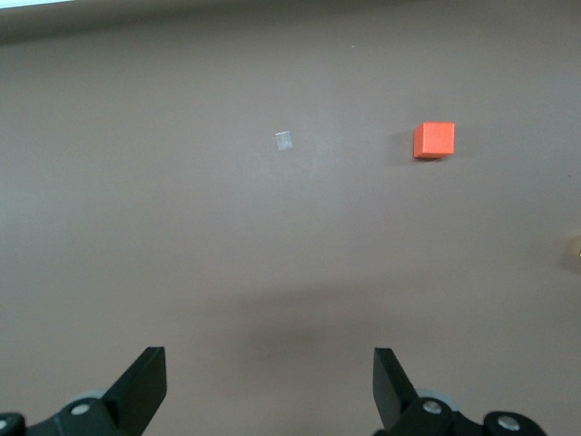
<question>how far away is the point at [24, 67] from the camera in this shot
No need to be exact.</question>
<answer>61 cm</answer>
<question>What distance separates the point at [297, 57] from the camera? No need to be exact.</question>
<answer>60 cm</answer>
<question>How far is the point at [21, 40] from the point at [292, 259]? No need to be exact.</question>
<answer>60 cm</answer>
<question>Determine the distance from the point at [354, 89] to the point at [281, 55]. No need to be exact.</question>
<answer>14 cm</answer>
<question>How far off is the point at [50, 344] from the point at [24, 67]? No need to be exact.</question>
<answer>49 cm</answer>
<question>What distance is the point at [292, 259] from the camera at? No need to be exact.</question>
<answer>61 cm</answer>
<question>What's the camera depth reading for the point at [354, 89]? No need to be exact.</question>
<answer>60 cm</answer>
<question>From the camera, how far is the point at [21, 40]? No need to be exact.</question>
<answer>61 cm</answer>
